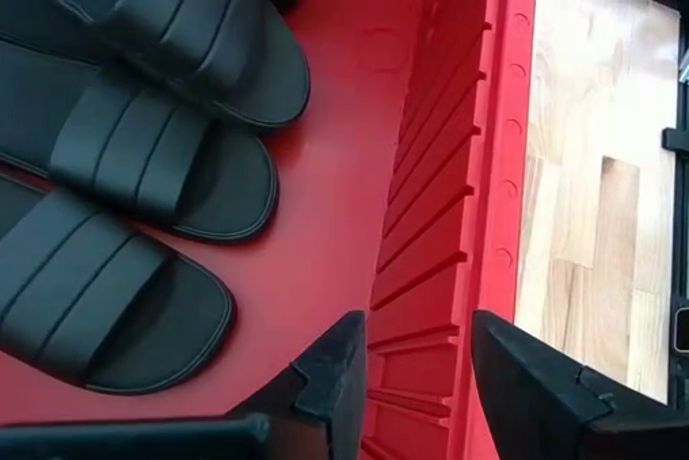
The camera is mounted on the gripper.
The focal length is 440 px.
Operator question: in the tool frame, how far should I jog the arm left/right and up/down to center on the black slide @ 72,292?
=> 0.202 m to the left; 0.063 m down.
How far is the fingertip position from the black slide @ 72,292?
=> Roughly 0.259 m.
